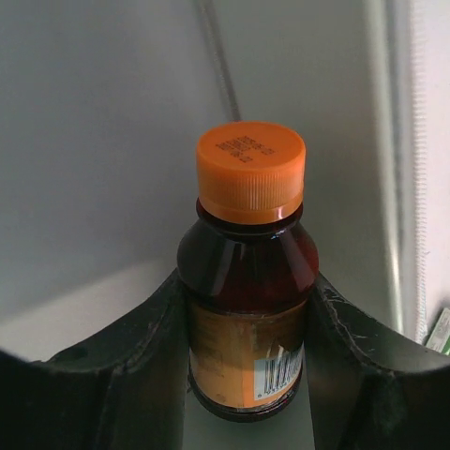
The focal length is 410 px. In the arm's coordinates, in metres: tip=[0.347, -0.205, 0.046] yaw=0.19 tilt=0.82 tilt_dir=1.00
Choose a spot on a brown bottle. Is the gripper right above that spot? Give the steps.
Brown bottle: pixel (247, 255)
Going straight down, the gripper lands at: (204, 248)
Gap right in the image ≈ -0.022 m, ignoring height (the point only appears right of the landing spot because of the viewpoint)
Gap up in the image ≈ 0.023 m
Image right, in the arm's axes = (cos(yaw), sin(yaw)) = (cos(0.19), sin(0.19)) = (0.982, 0.189)
Image up, in the arm's axes = (-sin(yaw), cos(yaw)) = (-0.189, 0.982)
Move = gap right × image right + gap up × image up = -0.022 × (0.982, 0.189) + 0.023 × (-0.189, 0.982) = (-0.026, 0.018) m
New position = tip + move = (0.347, -0.205) + (-0.026, 0.018) = (0.321, -0.187) m
Length of the move = √((-0.026)² + 0.018²) = 0.032 m
Lined up (within 0.02 m)? 0.032 ≥ 0.02, so no
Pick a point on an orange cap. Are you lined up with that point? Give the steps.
Orange cap: pixel (249, 152)
Going straight down, the gripper lands at: (204, 248)
Gap right in the image ≈ -0.021 m, ignoring height (the point only appears right of the landing spot because of the viewpoint)
Gap up in the image ≈ 0.050 m
Image right, in the arm's axes = (cos(yaw), sin(yaw)) = (cos(0.19), sin(0.19)) = (0.982, 0.189)
Image up, in the arm's axes = (-sin(yaw), cos(yaw)) = (-0.189, 0.982)
Move = gap right × image right + gap up × image up = -0.021 × (0.982, 0.189) + 0.050 × (-0.189, 0.982) = (-0.030, 0.045) m
New position = tip + move = (0.347, -0.205) + (-0.030, 0.045) = (0.317, -0.160) m
Length of the move = √((-0.030)² + 0.045²) = 0.054 m
Lined up (within 0.02 m)? 0.054 ≥ 0.02, so no
